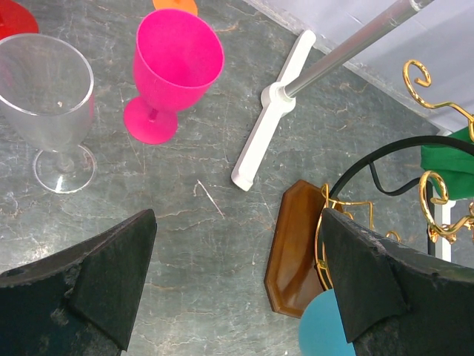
Prompt: Q: how far are the fingertips from the pink goblet near (x=178, y=62)? Tell me briefly.
Response: I'd put it at 24.6 centimeters.

